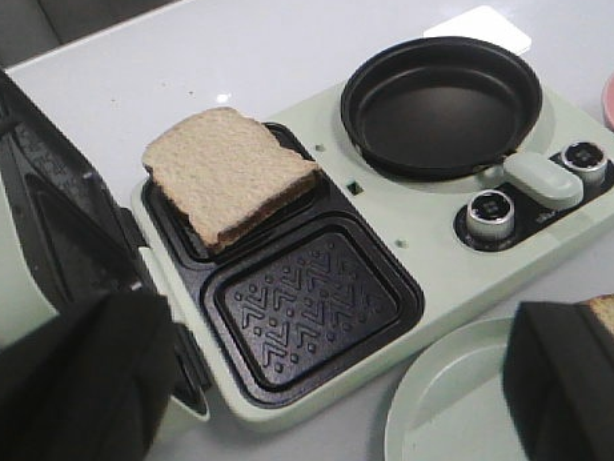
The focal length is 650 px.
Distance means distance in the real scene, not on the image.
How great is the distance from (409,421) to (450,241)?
12.7cm

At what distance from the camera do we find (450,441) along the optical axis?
43.4 centimetres

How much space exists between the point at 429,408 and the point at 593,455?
0.388 metres

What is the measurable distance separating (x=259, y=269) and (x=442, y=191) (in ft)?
0.499

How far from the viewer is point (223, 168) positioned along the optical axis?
1.747ft

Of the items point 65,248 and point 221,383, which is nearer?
point 65,248

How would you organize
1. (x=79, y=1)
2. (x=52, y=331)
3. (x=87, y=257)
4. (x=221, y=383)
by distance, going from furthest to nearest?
1. (x=79, y=1)
2. (x=221, y=383)
3. (x=87, y=257)
4. (x=52, y=331)

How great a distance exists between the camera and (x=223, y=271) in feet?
1.621

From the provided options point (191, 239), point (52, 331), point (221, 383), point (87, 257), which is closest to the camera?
point (52, 331)

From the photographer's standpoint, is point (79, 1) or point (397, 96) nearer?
point (397, 96)

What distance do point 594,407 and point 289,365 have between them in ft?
1.195

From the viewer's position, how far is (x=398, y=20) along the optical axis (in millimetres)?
739

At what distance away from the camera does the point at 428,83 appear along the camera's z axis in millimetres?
584

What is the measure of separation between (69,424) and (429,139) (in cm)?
48.2

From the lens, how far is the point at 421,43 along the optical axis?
0.585m

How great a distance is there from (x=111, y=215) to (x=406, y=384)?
0.243m

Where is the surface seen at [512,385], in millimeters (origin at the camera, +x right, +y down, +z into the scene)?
(34, 26, 109)

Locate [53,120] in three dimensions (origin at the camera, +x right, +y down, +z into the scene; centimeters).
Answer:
(-27.8, -12.2, 73.6)

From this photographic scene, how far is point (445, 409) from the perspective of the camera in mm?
446

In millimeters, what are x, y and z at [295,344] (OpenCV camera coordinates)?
(-8, 77, 446)

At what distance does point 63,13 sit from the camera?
1.253m

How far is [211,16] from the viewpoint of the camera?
81.1 centimetres

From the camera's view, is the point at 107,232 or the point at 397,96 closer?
the point at 107,232
